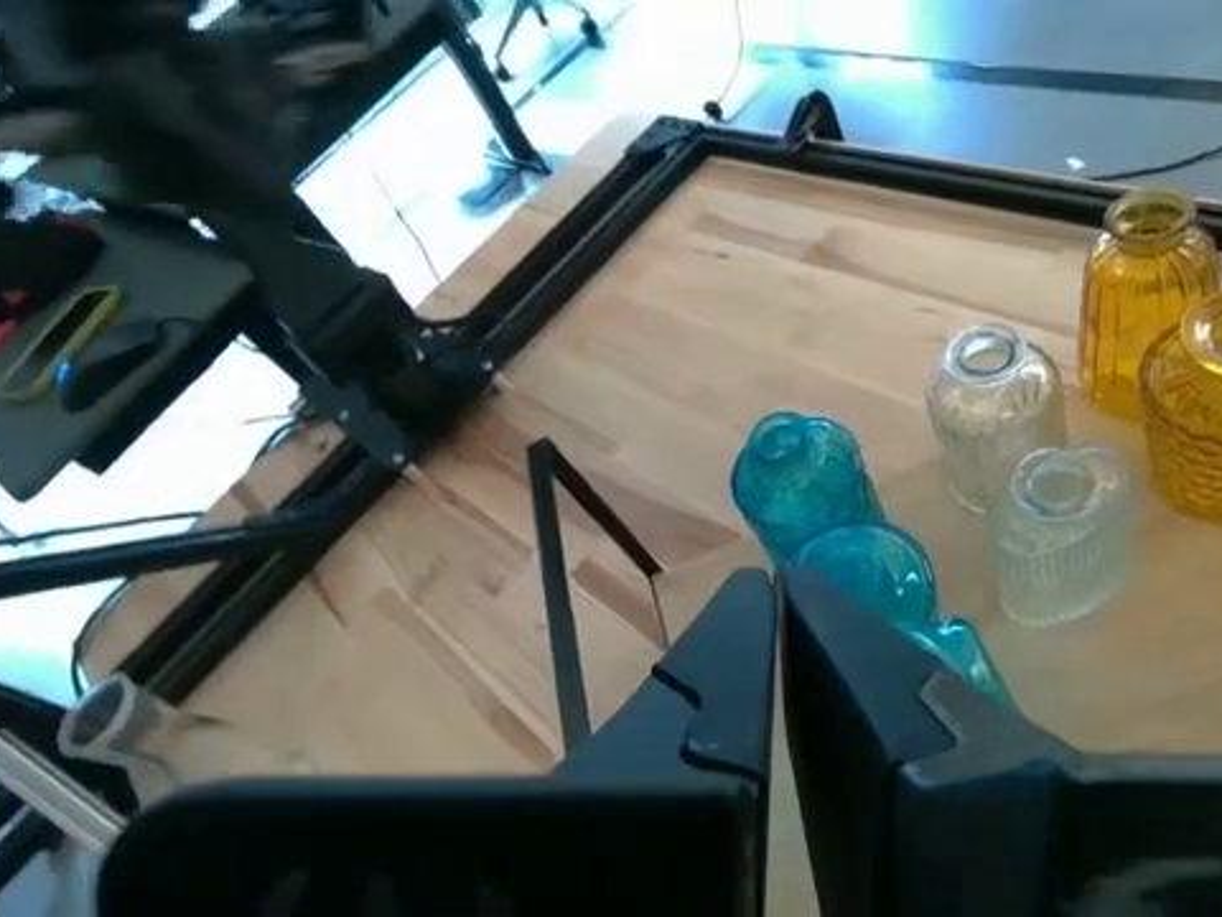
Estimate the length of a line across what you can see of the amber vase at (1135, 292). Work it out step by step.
Actual size ~ 10.4 cm
Endpoints: (1082, 379), (1192, 202)
Size in pixels = sqrt((1192 - 1082)**2 + (379 - 202)**2) = 208 px
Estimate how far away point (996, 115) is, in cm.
203.5
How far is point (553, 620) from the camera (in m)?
0.321
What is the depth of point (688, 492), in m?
0.573
